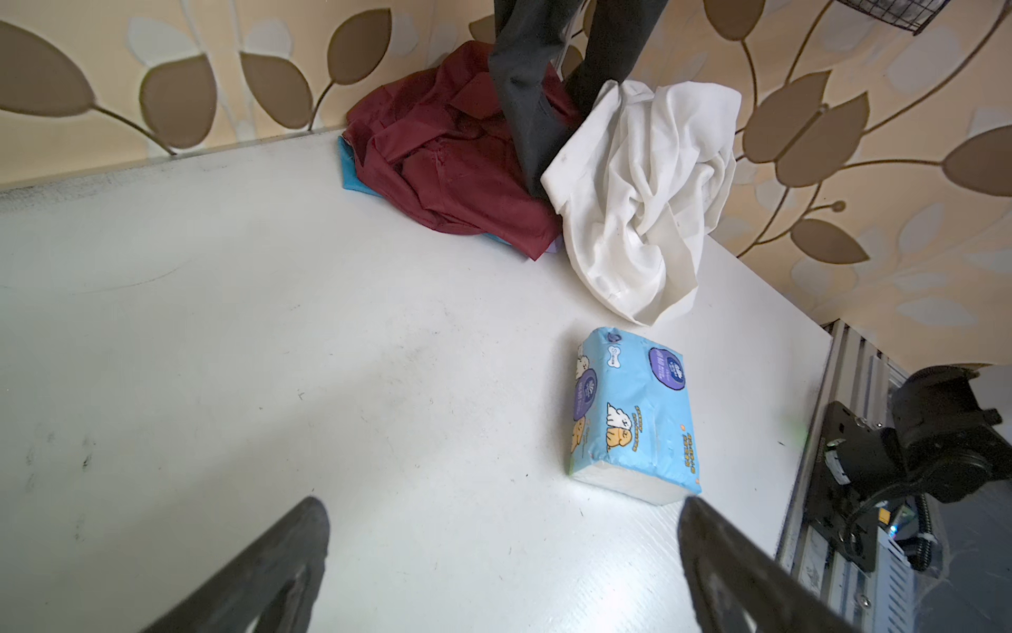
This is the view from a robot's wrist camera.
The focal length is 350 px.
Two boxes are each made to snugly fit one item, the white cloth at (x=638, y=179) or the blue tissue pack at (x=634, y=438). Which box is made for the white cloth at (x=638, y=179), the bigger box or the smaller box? the bigger box
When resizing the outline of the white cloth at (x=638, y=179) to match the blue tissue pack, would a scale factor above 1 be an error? yes
